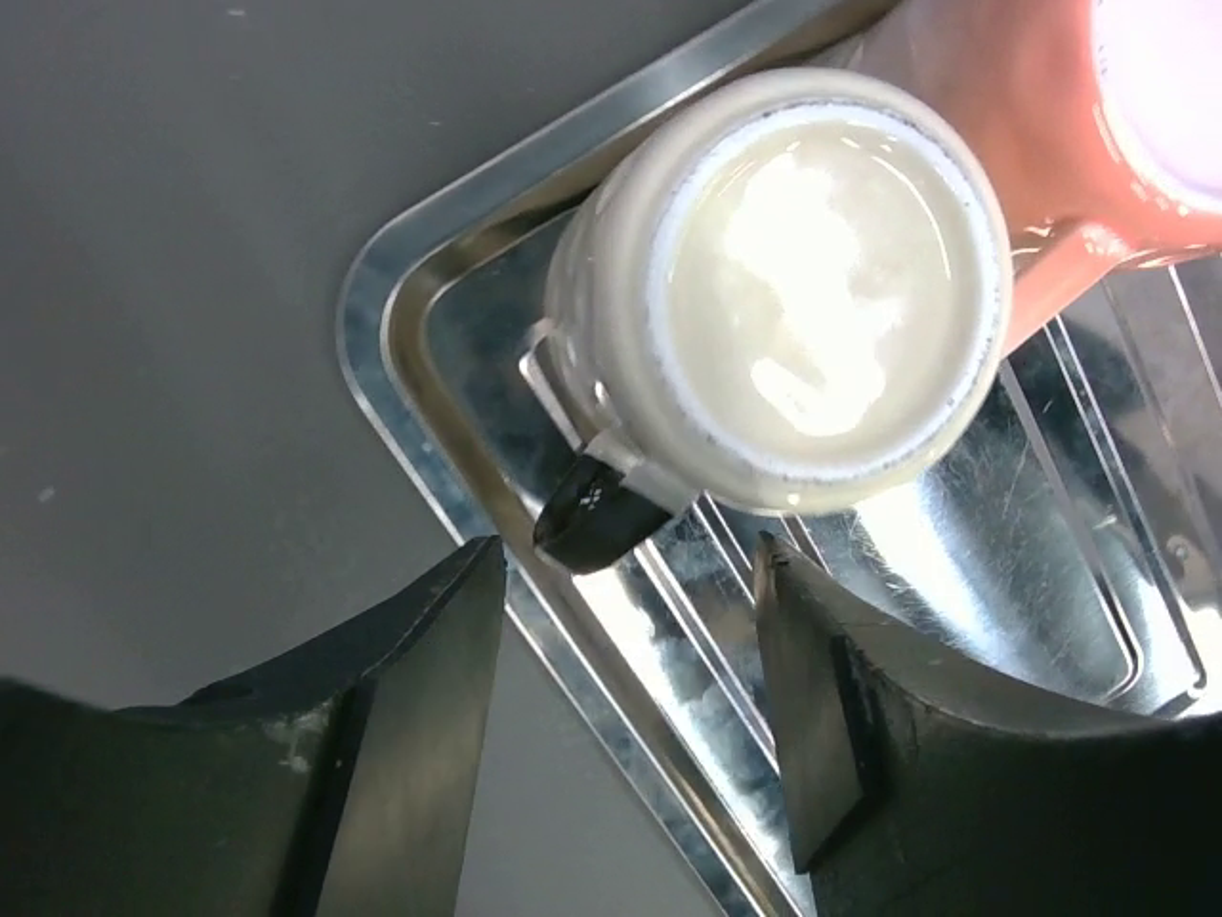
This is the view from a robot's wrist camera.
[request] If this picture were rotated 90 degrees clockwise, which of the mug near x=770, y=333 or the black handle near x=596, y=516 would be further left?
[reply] The black handle.
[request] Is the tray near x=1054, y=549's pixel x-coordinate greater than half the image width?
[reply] Yes.
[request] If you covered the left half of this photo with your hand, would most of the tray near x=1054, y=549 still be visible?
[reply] Yes.
